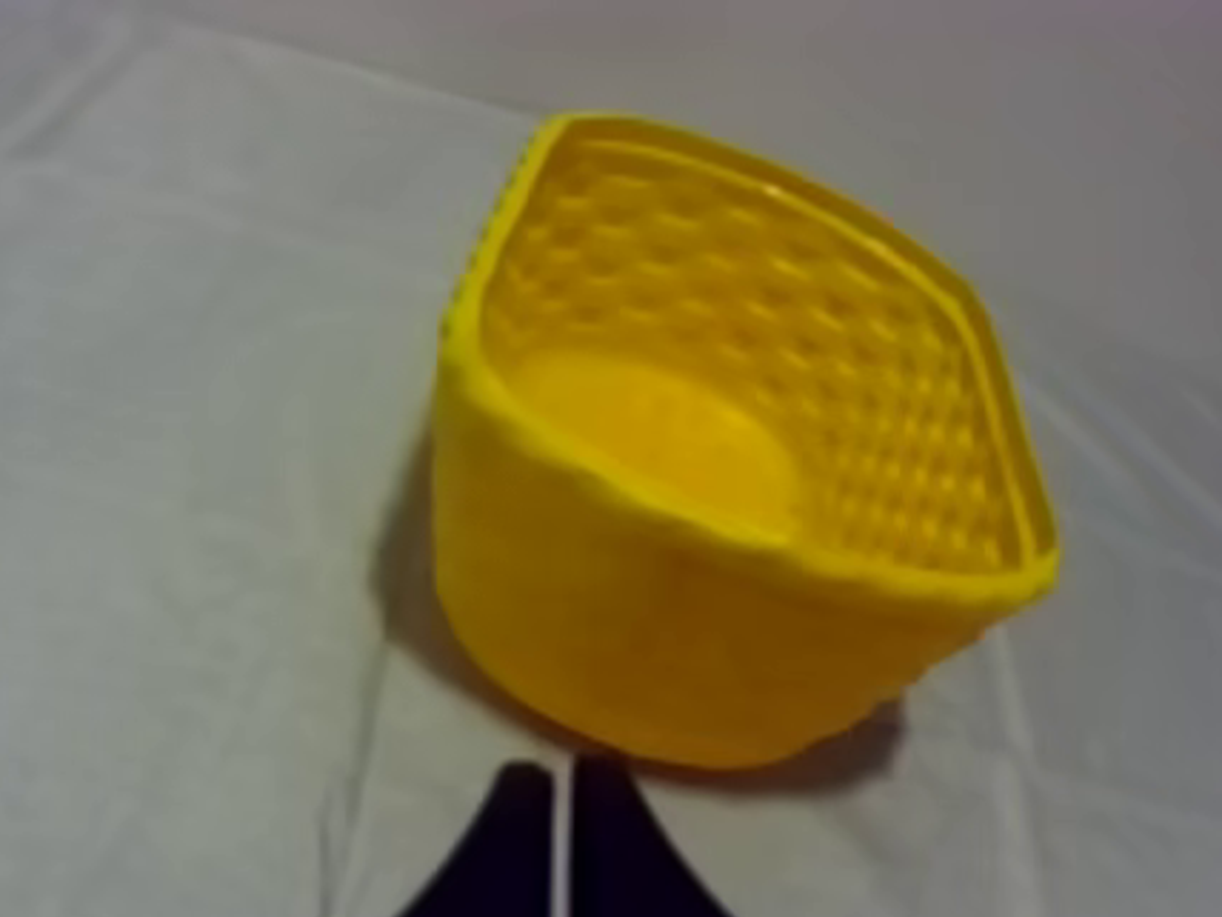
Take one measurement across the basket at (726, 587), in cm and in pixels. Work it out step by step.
Physical size ≈ 15.9 cm
Edge pixels: (441, 340), (1020, 610)
Size in pixels = √((1020 - 441)² + (610 - 340)²) = 639 px
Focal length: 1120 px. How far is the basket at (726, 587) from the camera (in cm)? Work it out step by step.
Distance = focal length × physical size / size in pixels = 1120 × 15.9 / 639 = 27.9 cm
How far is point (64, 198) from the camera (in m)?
0.427
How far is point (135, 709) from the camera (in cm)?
28.3
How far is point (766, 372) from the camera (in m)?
0.448
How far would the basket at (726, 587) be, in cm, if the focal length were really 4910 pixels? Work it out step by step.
Distance = focal length × physical size / size in pixels = 4910 × 15.9 / 639 = 122.2 cm
